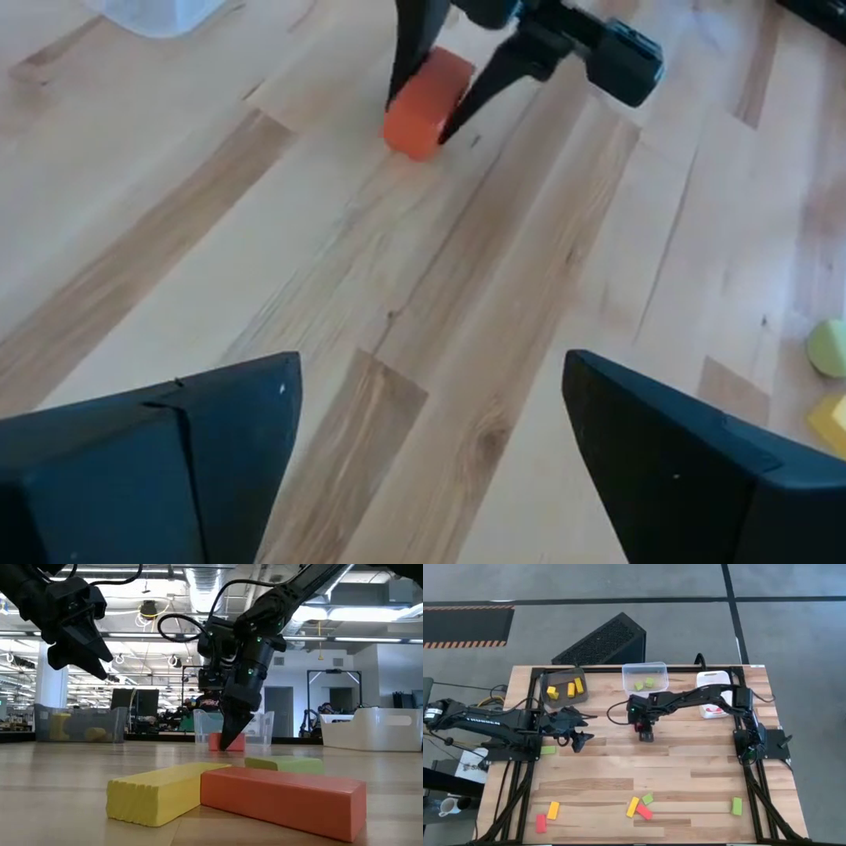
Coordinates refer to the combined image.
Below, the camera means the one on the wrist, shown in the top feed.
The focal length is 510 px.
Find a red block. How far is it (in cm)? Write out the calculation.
Position in the image: (418, 114)
Edges: (400, 152), (450, 52)
Size in pixels = sqrt((450 - 400)^2 + (152 - 52)^2) = 112 px
Physical size: about 6.4 cm
Depth = focal length * physical size / size in pixels = 510 * 6.4 / 112 = 29.1 cm
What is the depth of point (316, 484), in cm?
21.2
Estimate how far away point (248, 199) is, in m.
0.258
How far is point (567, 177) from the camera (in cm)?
32.5
